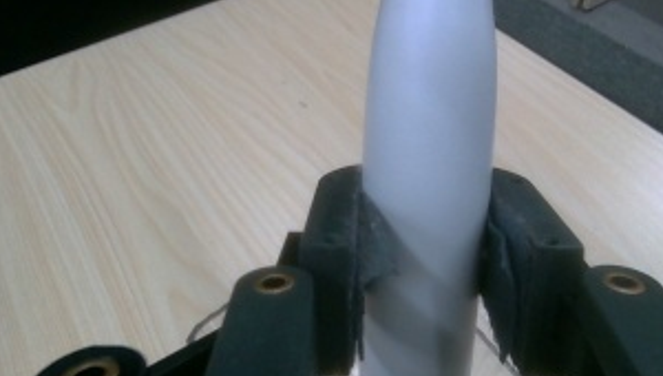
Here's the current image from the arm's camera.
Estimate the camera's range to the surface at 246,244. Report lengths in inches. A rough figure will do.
Approximately 12 inches.
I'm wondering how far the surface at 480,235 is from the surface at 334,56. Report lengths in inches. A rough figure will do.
Roughly 14 inches.
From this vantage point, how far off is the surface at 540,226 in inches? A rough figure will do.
The surface at 540,226 sits about 3 inches away.
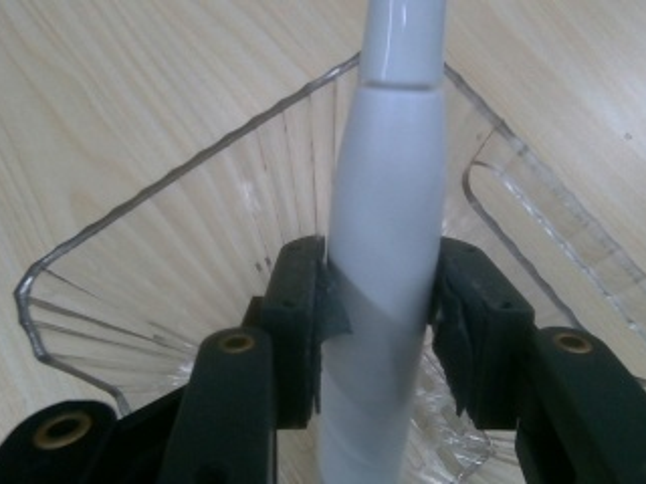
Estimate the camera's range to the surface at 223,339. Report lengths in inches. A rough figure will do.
Approximately 3 inches.
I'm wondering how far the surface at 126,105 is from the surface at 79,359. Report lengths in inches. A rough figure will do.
Roughly 5 inches.
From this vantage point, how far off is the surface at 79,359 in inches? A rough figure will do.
The surface at 79,359 sits about 7 inches away.
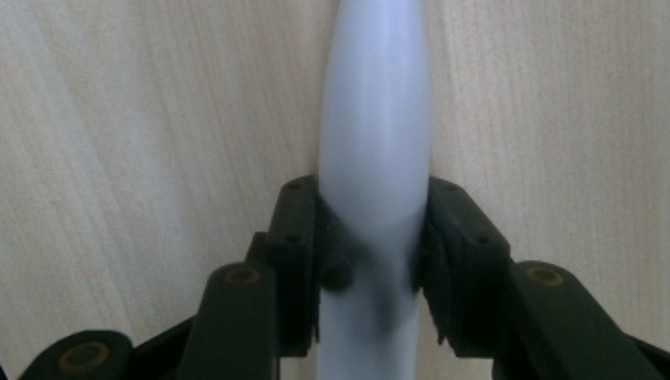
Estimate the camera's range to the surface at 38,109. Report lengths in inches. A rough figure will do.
Approximately 4 inches.
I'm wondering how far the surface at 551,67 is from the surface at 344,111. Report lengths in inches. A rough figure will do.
Roughly 3 inches.
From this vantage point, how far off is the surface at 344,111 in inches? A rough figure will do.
The surface at 344,111 sits about 3 inches away.
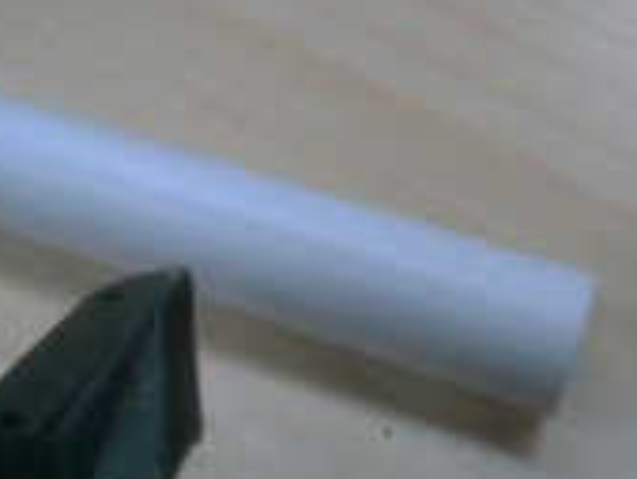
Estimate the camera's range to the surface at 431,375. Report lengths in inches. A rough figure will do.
Approximately 6 inches.
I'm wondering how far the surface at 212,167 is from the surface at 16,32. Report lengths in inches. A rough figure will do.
Roughly 3 inches.
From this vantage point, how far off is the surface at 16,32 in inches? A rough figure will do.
The surface at 16,32 sits about 8 inches away.
